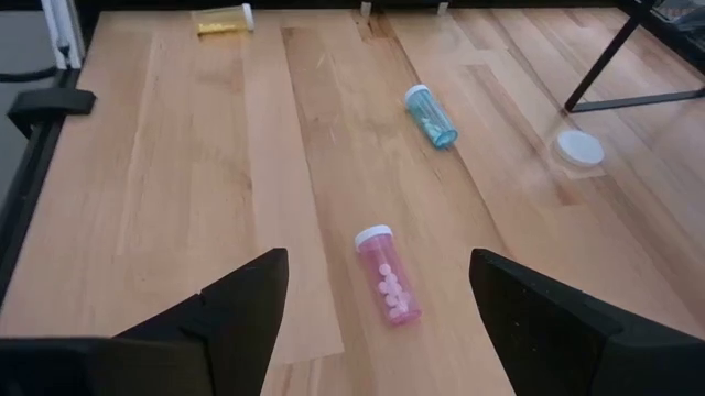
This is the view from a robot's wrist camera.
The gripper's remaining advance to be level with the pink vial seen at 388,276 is 112 millimeters.
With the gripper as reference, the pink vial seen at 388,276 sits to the right.
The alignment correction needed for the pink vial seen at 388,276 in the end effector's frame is 15 millimeters to the right and 78 millimeters down.
